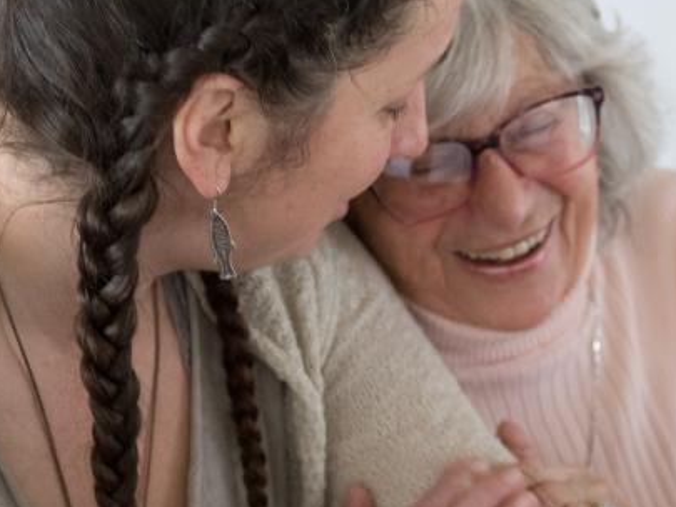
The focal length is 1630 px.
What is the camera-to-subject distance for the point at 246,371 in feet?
4.23

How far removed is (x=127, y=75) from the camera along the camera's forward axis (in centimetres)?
105

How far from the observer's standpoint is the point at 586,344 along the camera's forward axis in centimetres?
155

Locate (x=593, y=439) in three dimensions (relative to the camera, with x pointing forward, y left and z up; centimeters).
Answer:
(153, -24, -18)

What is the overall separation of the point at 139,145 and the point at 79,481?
0.30 m

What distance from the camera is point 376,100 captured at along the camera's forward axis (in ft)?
3.69

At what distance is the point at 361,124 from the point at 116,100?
0.17 meters

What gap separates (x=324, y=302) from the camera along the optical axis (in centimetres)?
135

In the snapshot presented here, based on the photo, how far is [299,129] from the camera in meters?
1.10

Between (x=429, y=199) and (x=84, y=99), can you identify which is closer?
(x=84, y=99)

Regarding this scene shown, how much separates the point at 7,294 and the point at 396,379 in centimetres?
34

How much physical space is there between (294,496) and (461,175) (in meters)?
0.32

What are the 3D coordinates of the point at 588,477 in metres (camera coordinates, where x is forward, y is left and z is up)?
(1.32, -0.20, -0.18)

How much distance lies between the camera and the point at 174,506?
1295 mm

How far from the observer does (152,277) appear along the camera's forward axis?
1.21 metres

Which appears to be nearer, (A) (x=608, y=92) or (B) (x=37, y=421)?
(B) (x=37, y=421)

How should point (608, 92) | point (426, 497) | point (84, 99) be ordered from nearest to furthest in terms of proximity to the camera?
point (84, 99)
point (426, 497)
point (608, 92)

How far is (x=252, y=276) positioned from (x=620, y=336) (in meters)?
0.43

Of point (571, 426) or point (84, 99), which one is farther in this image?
point (571, 426)

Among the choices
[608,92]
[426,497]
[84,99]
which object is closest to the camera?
[84,99]

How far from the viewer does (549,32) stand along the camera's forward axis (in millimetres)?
1445

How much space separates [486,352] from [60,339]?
1.48 feet

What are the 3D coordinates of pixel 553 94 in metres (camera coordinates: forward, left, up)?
(1.45, -0.19, 0.14)
